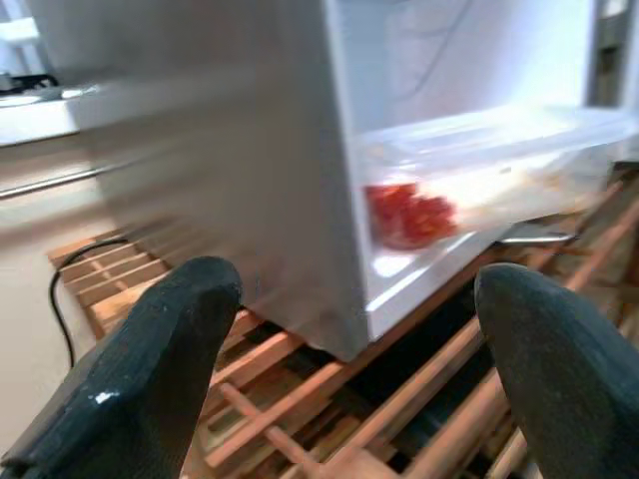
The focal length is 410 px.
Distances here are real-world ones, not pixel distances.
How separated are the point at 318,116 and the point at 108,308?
0.27 metres

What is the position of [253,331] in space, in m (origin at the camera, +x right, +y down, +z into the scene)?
(-0.052, 0.067, 0.300)

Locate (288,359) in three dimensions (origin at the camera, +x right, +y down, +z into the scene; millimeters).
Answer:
(-24, 79, 269)

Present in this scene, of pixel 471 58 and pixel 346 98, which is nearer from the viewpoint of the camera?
pixel 346 98

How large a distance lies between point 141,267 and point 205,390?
376 millimetres

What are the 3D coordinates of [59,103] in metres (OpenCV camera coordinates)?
(-0.311, -0.162, 0.470)

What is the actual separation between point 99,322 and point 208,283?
312 millimetres

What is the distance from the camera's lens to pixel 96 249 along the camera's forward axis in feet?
1.62

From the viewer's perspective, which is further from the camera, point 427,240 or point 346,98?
point 427,240

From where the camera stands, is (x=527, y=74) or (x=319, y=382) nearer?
(x=319, y=382)

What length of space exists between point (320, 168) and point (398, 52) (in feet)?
1.28

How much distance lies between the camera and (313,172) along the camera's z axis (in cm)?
18.8

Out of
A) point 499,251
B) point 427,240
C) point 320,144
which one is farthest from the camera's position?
point 499,251

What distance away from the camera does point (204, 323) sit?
0.254 ft

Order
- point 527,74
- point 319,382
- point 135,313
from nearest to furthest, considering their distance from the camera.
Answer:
point 135,313
point 319,382
point 527,74

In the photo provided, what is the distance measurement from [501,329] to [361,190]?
5.32 inches

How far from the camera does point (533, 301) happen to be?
0.07 meters

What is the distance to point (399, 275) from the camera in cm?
25.6

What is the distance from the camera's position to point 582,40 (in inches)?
16.15

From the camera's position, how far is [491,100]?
49.0 centimetres

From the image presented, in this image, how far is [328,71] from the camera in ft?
0.59

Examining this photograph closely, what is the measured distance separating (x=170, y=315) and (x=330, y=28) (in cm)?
15.3

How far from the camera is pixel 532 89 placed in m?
0.46
